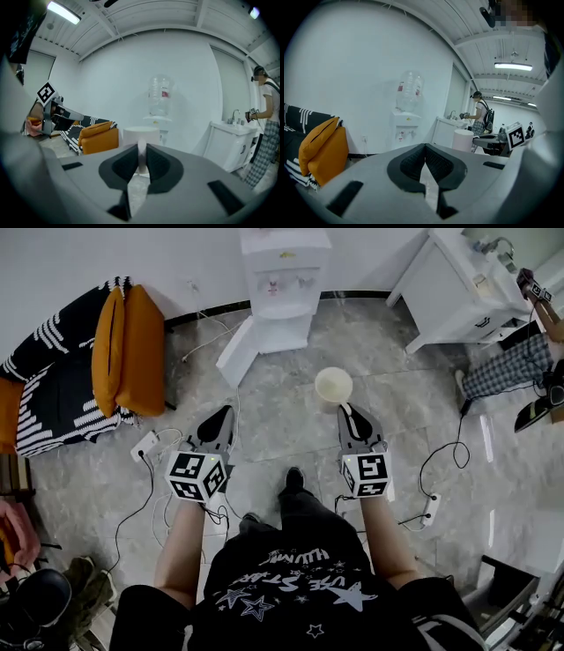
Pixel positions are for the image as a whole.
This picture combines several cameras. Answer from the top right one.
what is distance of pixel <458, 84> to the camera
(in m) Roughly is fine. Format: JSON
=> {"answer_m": 2.18}
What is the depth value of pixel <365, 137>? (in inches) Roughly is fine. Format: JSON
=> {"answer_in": 27}
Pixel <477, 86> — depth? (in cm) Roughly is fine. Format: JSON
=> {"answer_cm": 303}
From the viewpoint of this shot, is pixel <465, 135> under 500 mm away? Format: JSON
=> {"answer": true}
